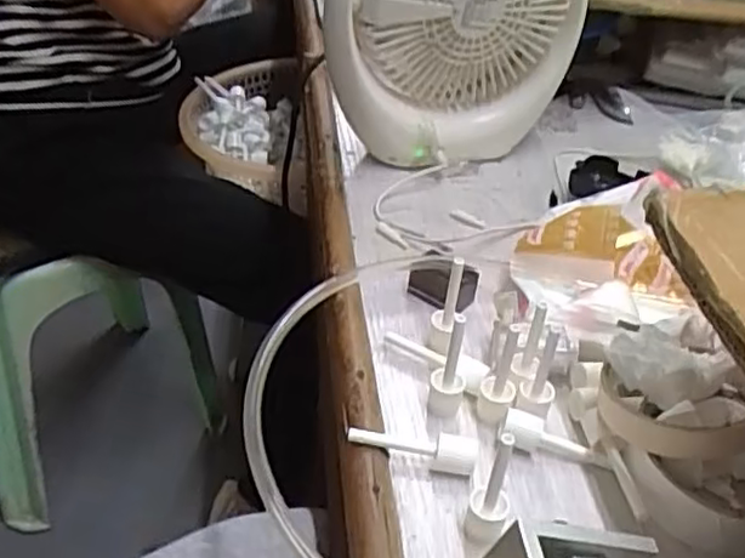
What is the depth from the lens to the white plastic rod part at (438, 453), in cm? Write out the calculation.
Edges: (347, 435), (476, 459)
True size across the line of sight ≈ 6.7 cm
Size in the image = √((476 - 347)² + (459 - 435)²) = 131 px
Focal length ≈ 760 px
Depth = focal length × true size / size in the image = 760 × 6.7 / 131 = 38.9 cm
